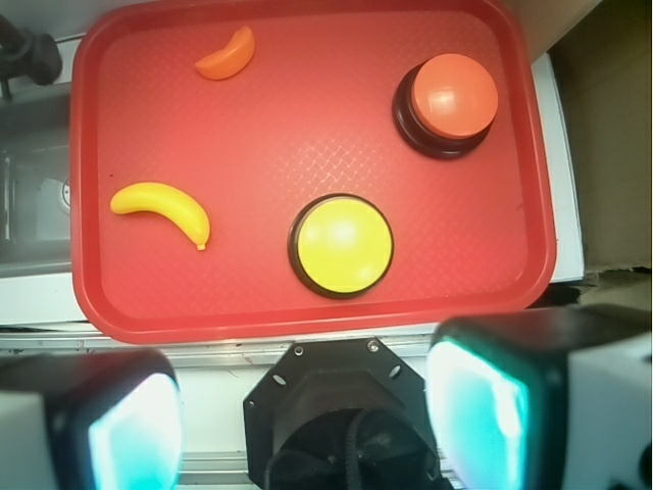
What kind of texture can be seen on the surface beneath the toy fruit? It has a fine, raised crisscross texture.
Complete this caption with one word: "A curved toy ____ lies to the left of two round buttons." Banana
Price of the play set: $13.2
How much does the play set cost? The play set costs $13.2.
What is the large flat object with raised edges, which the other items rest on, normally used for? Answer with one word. Carrying
How much distance separates the camera from the red textured plastic tray at (x=307, y=134)? Answer in a sentence. The range from the camera to the red textured plastic tray at (x=307, y=134) is 296 mm.
Can you tell if the yellow banana at (x=163, y=210) is more than 600 mm away from the camera? no
how far apart the red textured plastic tray at (x=307, y=134) and the round pale-yellow domed push button at (x=341, y=242)
Answer in a sentence. The real-world distance between the red textured plastic tray at (x=307, y=134) and the round pale-yellow domed push button at (x=341, y=242) is approximately 105 mm.
